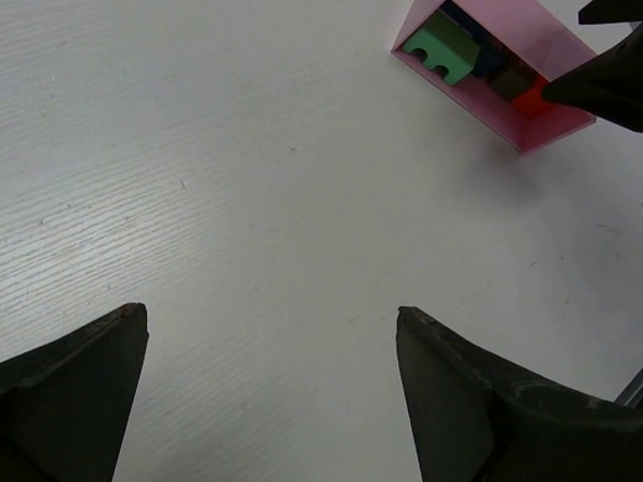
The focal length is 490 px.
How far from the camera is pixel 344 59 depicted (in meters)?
0.410

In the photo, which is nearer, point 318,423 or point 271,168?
point 318,423

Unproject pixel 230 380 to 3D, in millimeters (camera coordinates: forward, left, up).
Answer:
(308, 59, -90)

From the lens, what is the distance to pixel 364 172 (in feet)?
1.295

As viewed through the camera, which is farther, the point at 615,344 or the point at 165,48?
the point at 615,344

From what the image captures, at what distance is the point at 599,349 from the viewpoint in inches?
18.94

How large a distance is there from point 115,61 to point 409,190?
244 millimetres

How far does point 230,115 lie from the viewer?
350mm

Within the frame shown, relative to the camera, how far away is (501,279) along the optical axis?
439 mm

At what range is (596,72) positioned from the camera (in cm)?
34.6

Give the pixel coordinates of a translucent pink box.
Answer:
[516, 26]

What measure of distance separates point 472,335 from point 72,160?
1.086 ft

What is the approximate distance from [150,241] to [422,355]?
0.747 feet

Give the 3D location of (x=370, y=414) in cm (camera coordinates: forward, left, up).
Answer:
(35.0, -3.5, -12.6)

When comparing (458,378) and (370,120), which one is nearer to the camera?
(458,378)

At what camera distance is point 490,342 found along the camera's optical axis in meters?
0.418

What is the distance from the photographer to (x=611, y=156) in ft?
1.831

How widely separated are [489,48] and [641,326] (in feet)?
1.068
